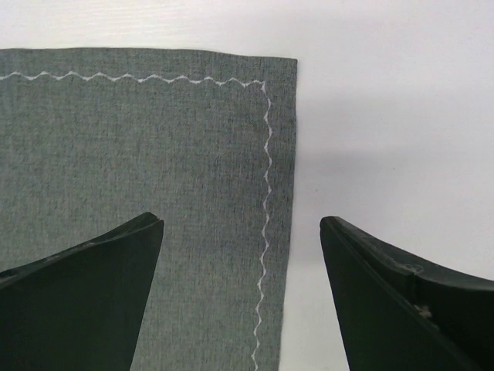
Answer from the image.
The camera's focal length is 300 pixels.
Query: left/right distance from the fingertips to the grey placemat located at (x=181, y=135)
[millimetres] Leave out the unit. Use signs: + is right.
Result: -48
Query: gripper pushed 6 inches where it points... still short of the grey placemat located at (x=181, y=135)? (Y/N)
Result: N
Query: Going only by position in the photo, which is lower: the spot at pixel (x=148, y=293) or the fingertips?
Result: the spot at pixel (x=148, y=293)
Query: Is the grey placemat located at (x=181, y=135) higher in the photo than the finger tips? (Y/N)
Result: Y
